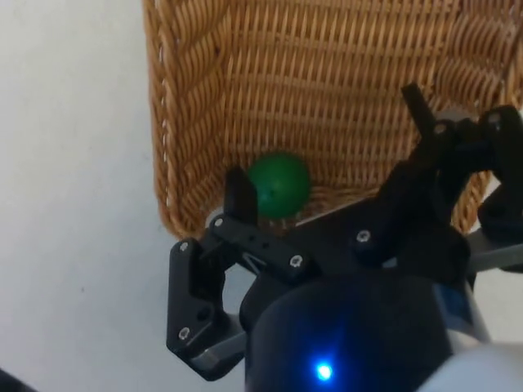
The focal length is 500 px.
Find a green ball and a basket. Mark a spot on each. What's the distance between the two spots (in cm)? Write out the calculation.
Green ball: at (279, 175), depth ≈ 30.9 cm
Basket: at (255, 77), depth ≈ 30.0 cm
Offset in the image plane ≈ 6.0 cm
Depth offset = 30.9 - 30.0 = 0.9 cm
Distance = √(offset in the image plane² + depth offset²) = √(6.0² + 0.9²) = 6.1 cm
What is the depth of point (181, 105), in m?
0.270
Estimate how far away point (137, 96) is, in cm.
32.7
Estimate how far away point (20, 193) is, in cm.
38.8
